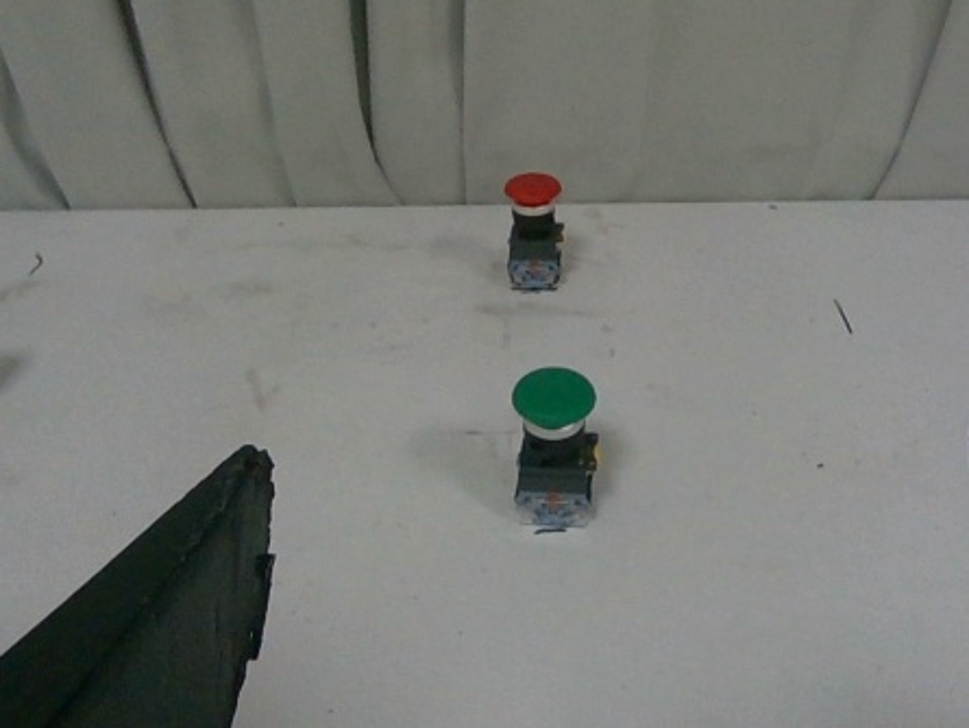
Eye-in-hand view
Still short of the green button after the jaws advance 11 cm straight ahead?
1) No 2) Yes
Answer: 2
